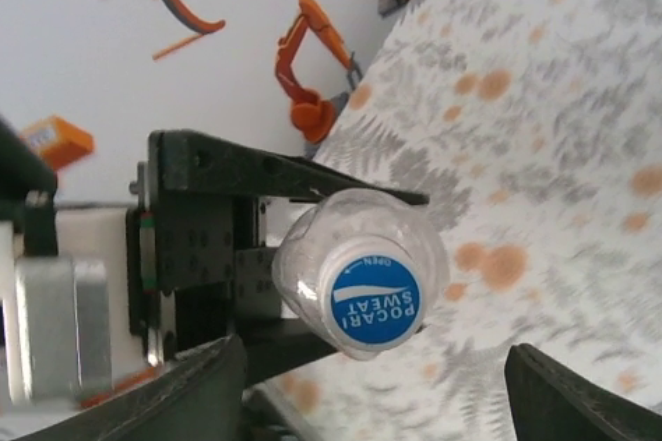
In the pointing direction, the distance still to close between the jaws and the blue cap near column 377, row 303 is 0.3 in.
